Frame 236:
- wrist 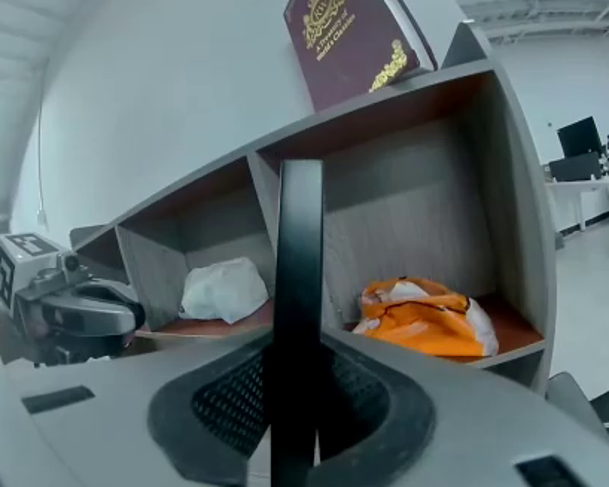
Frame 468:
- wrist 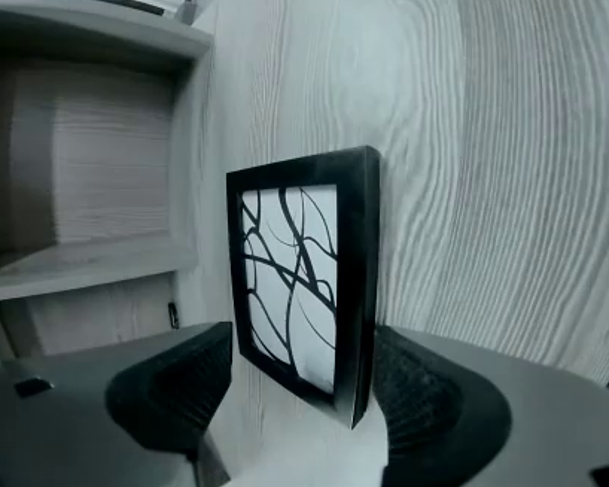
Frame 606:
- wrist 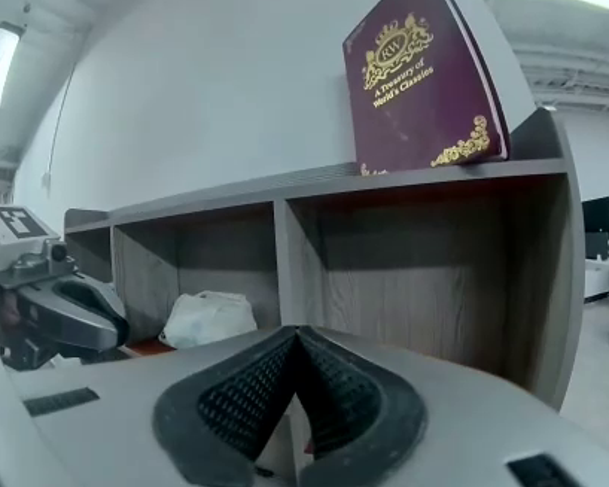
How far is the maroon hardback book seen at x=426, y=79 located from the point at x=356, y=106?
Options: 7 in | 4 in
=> 4 in
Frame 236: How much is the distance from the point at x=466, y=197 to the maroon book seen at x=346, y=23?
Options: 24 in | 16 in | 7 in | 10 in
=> 10 in
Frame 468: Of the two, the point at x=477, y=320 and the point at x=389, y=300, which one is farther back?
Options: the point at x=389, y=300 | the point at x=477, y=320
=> the point at x=389, y=300
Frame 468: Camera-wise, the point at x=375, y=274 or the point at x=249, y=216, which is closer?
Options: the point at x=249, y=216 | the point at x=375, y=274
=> the point at x=375, y=274
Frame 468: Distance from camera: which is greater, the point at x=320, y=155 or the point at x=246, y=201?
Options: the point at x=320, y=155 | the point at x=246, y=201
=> the point at x=246, y=201
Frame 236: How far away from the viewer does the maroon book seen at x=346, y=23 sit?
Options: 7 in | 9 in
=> 7 in
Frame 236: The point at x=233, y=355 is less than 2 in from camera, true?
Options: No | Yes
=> No
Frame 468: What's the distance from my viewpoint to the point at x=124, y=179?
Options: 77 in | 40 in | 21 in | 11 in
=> 11 in
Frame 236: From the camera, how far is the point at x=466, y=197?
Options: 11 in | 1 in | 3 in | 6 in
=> 11 in
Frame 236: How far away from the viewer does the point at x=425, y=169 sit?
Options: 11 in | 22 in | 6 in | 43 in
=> 11 in
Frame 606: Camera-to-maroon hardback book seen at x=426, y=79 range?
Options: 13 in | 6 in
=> 6 in
